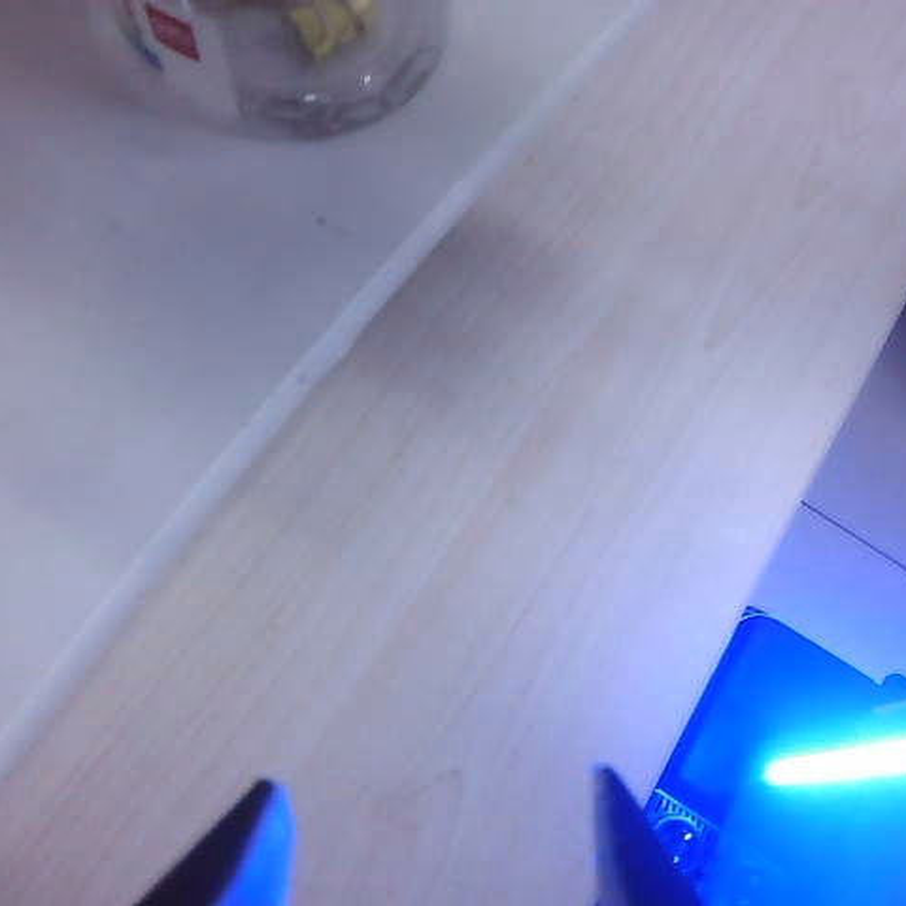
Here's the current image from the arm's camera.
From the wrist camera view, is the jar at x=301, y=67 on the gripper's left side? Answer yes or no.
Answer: yes
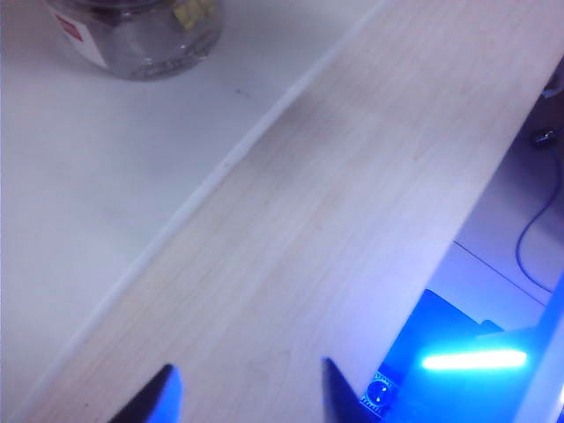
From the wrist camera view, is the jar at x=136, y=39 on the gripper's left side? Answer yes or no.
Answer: yes
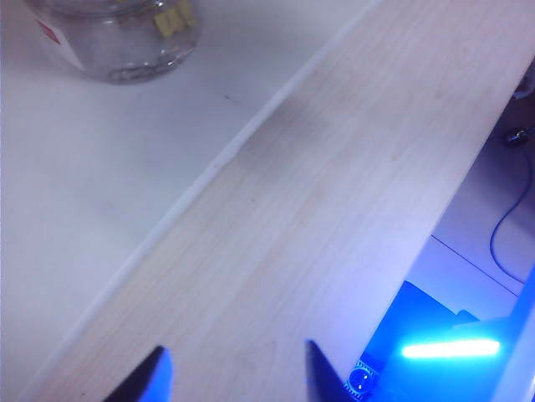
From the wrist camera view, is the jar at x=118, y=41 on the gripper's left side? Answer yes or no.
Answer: yes
